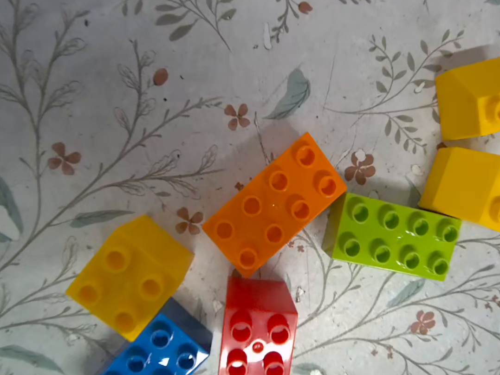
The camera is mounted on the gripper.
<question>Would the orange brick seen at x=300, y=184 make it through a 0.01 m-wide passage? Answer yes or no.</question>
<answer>No.</answer>
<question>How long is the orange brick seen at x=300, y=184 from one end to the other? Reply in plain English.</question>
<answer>I'd say 0.060 m.</answer>
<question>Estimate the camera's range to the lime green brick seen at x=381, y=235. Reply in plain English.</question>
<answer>Roughly 0.147 m.</answer>
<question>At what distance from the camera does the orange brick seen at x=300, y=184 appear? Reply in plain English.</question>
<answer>0.137 m from the camera.</answer>
